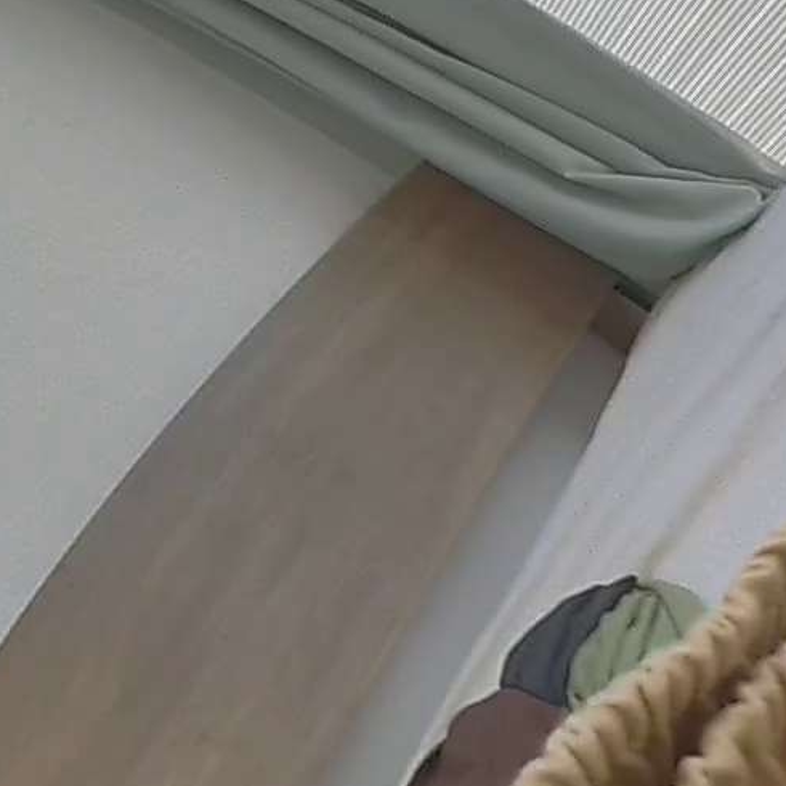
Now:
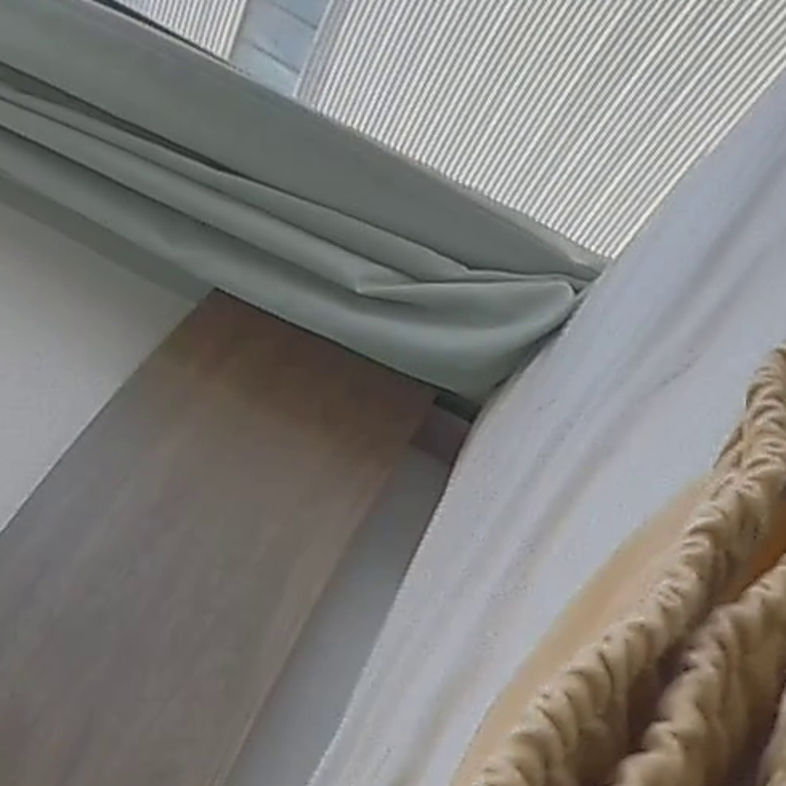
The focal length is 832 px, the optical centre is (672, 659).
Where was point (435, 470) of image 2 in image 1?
[610, 356]
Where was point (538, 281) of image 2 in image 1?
[728, 184]
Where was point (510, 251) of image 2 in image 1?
[704, 153]
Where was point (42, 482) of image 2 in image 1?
[263, 316]
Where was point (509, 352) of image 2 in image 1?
[693, 246]
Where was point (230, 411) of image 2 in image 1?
[433, 272]
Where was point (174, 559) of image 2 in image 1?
[382, 395]
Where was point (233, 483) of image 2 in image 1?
[436, 336]
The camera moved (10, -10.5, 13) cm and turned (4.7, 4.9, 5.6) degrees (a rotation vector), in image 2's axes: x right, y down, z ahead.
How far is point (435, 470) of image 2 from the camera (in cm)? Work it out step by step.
Same point in image 1: (610, 356)
Lens distortion: too large to triangulate
Estimated depth ≈ 120.6 cm
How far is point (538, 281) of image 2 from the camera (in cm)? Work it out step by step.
Same point in image 1: (728, 184)
Lens distortion: too large to triangulate
Estimated depth ≈ 104.8 cm
